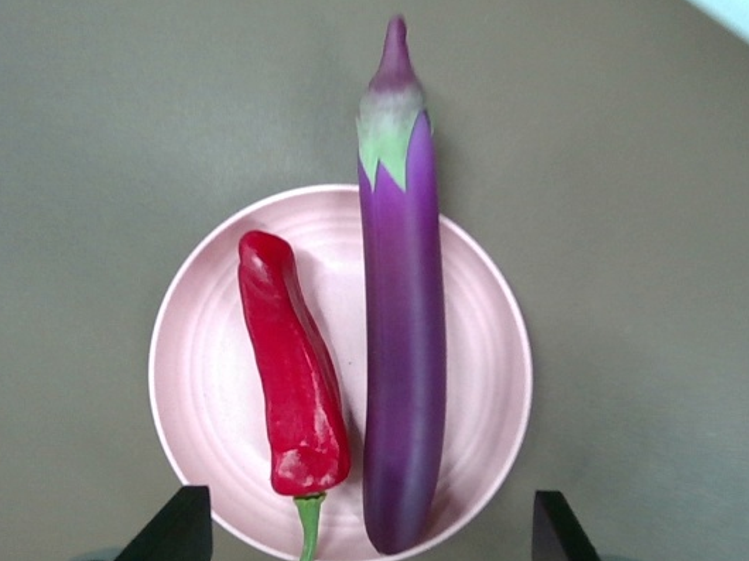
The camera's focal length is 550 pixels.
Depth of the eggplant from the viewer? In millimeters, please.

approx. 252 mm

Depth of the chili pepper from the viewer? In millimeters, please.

approx. 268 mm

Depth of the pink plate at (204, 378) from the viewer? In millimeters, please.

approx. 303 mm

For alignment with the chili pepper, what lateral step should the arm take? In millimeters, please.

left: 47 mm

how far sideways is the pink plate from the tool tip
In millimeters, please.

left: 102 mm

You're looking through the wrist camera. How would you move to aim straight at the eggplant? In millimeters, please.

right: 8 mm, up: 38 mm

